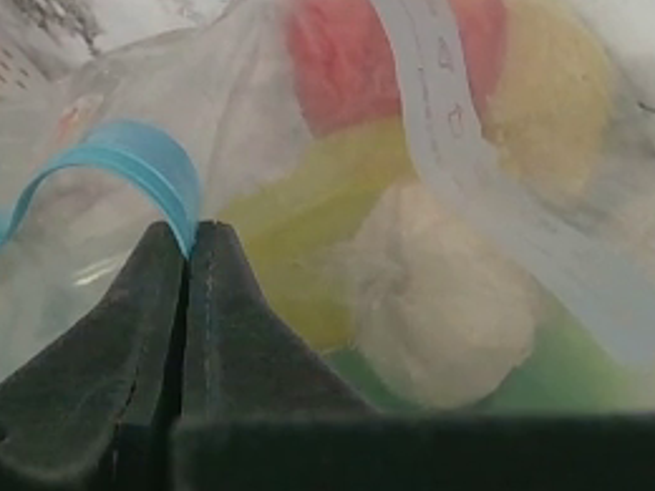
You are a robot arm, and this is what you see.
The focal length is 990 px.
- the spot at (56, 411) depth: 8 centimetres
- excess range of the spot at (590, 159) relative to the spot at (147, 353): 28 centimetres
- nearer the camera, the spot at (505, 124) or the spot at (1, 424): the spot at (1, 424)
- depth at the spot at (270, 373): 9 centimetres
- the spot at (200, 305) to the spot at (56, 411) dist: 3 centimetres
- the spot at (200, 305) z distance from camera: 11 centimetres
